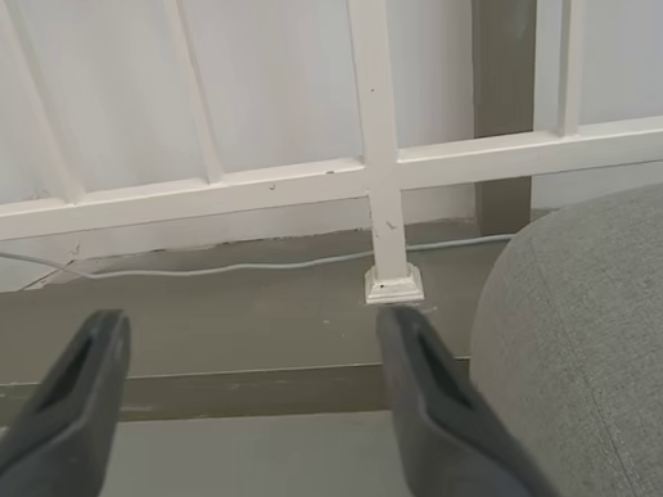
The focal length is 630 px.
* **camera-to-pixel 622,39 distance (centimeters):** 90.6
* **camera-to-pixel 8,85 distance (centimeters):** 94.1
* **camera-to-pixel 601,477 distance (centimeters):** 28.4
